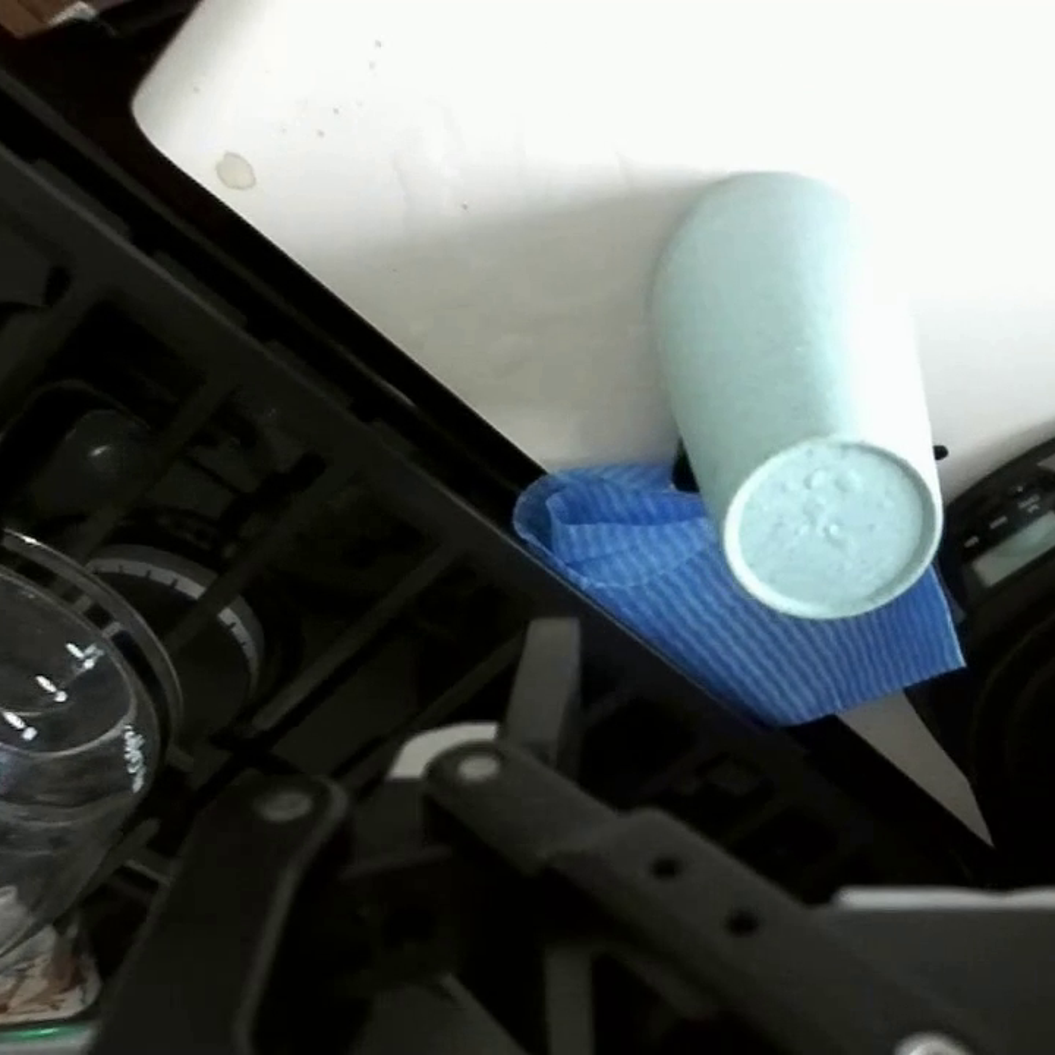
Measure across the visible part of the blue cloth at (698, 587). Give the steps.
True size: about 18.2 cm
Edges: (515, 517), (929, 676)
Size in pixels = sqrt((929 - 515)^2 + (676 - 517)^2) = 443 px
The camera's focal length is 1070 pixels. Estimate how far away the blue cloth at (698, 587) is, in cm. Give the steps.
Distance = focal length * true size / size in pixels = 1070 * 18.2 / 443 = 44.0 cm
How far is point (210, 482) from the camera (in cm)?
44.0
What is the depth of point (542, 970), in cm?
10.0
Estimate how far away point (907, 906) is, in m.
0.095
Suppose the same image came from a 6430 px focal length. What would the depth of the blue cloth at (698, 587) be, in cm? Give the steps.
Distance = focal length * true size / size in pixels = 6430 * 18.2 / 443 = 264.2 cm
